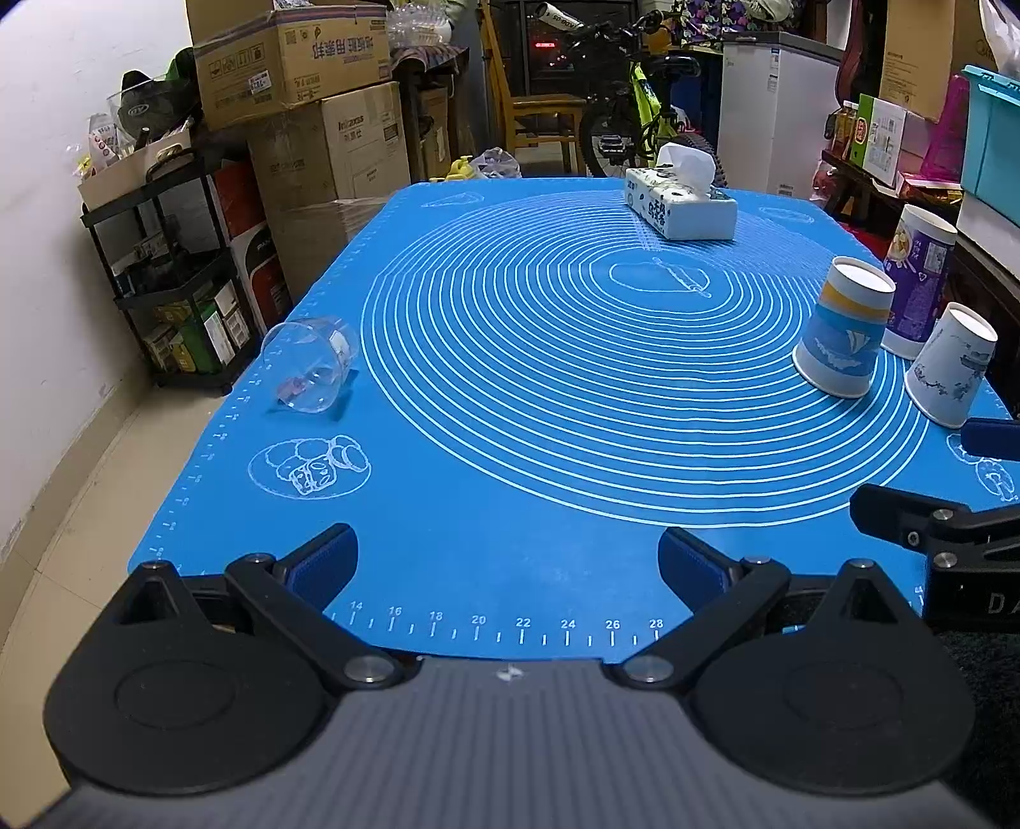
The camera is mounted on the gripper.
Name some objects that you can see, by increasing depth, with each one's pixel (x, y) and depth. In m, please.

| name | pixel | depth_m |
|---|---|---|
| white paper cup | [836, 351] | 0.276 |
| tissue box | [674, 210] | 0.458 |
| cardboard box | [273, 62] | 0.671 |
| cardboard box | [350, 145] | 0.954 |
| black storage rack | [217, 268] | 0.981 |
| cardboard box | [309, 239] | 1.067 |
| white refrigerator | [778, 97] | 1.098 |
| green bicycle | [624, 124] | 1.467 |
| cardboard box | [437, 159] | 1.595 |
| wooden chair | [567, 109] | 1.840 |

